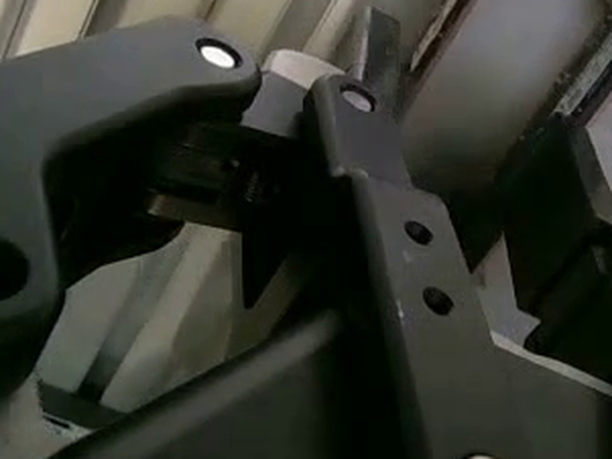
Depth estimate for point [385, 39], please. The camera is 144 mm from point [385, 39].
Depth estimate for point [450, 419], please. The camera is 68 mm from point [450, 419].
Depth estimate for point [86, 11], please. The camera is 200 mm from point [86, 11].
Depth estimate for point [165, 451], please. The camera is 65 mm from point [165, 451].
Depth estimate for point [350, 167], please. The camera is 102 mm from point [350, 167].
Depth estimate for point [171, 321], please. The camera is 258 mm from point [171, 321].
